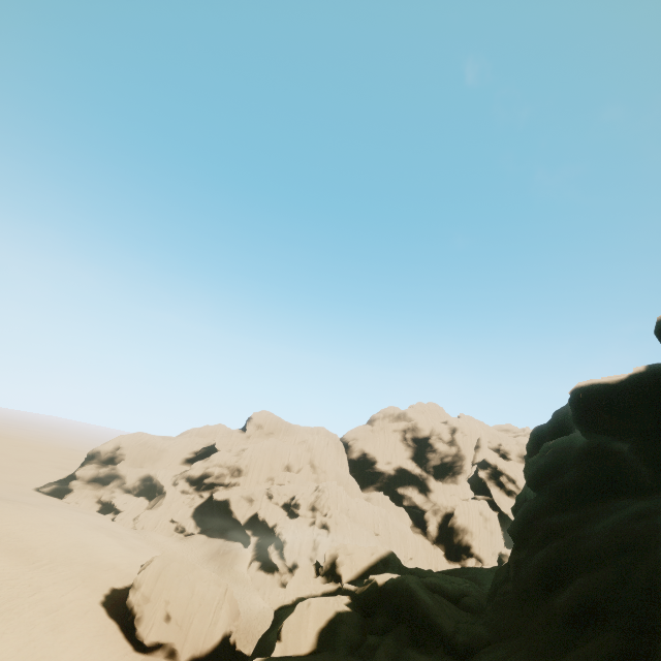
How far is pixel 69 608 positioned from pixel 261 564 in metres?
26.0

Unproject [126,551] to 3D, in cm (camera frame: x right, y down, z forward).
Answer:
(-2436, 2633, 3947)

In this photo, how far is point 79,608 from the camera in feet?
80.9

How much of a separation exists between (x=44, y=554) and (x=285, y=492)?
3628cm

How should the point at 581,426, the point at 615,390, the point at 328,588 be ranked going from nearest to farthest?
the point at 615,390 < the point at 581,426 < the point at 328,588

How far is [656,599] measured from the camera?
612cm

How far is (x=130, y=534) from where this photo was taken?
50000 millimetres

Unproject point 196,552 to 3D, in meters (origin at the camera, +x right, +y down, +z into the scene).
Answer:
(-20.11, 33.31, 49.69)

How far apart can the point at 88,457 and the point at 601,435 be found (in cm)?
9861

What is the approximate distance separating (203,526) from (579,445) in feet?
210

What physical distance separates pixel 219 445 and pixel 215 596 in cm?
5260

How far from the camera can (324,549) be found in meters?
44.2

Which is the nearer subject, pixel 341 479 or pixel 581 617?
pixel 581 617

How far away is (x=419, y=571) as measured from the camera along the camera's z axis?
2602 cm

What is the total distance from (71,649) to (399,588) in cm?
2408

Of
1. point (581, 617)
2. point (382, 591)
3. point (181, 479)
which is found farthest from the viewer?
point (181, 479)

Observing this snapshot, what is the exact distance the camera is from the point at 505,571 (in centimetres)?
1102

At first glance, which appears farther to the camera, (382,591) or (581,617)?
(382,591)

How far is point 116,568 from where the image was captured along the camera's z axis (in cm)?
3319

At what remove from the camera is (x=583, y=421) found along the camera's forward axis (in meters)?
10.7

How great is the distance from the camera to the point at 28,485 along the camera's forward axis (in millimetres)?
79875

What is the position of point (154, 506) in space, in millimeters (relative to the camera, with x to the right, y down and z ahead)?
(-33184, 33184, 62281)

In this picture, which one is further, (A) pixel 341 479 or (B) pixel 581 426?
(A) pixel 341 479
